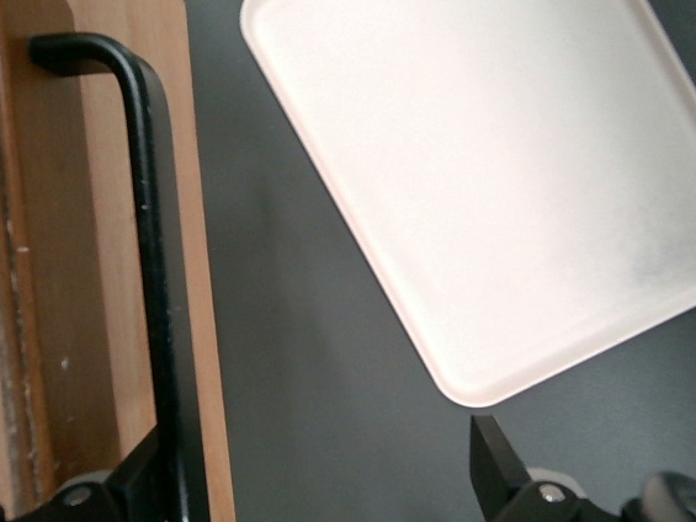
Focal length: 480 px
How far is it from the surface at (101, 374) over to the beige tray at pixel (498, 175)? 312 millimetres.
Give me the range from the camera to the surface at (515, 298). 377 millimetres.
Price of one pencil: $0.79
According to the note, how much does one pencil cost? $0.79
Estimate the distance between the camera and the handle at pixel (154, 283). 126 millimetres.
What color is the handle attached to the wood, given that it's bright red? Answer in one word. Black
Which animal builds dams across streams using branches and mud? The beaver
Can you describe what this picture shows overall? A pale, shallow tray with rounded corners rests on a plain dark grey surface. On the left is a wooden piece with a long black handle. Black gripper parts show along the bottom edge.
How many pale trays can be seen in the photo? Just one
